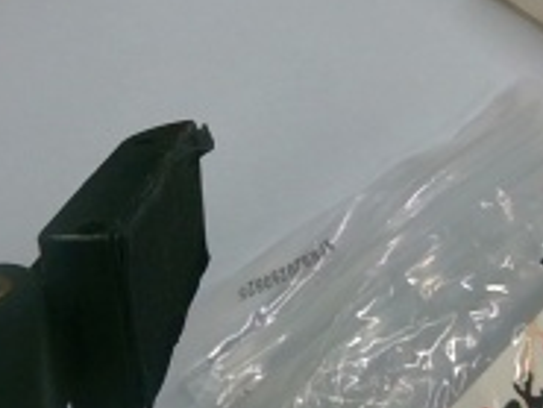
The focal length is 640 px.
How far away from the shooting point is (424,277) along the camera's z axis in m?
0.230

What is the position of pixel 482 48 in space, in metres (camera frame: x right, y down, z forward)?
(0.105, -0.077, 0.305)

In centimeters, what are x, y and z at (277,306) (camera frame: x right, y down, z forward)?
(0.3, 3.5, 21.9)

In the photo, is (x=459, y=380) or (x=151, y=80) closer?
(x=459, y=380)

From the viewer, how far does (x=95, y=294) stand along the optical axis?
3.07 inches

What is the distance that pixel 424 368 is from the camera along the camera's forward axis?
0.688 ft

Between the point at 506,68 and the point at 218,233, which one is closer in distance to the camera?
the point at 218,233

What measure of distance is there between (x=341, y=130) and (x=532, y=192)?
84 millimetres

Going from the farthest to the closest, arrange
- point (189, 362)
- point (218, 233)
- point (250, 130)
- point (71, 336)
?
1. point (250, 130)
2. point (218, 233)
3. point (189, 362)
4. point (71, 336)

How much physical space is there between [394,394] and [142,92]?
157mm

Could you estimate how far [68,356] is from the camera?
0.081m

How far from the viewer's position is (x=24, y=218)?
0.759 ft

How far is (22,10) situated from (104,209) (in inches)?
9.61

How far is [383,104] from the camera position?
27.8 cm

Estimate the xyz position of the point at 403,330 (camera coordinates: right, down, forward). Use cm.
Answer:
(4.6, 4.4, 21.7)

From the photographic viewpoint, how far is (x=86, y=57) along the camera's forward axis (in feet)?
0.916

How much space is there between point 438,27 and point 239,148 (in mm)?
129

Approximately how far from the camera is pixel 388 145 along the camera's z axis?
0.265m

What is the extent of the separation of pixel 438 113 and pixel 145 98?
0.413ft

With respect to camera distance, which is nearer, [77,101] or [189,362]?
[189,362]

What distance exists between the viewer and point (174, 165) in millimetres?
94

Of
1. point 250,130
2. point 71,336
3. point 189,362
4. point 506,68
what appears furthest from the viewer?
point 506,68
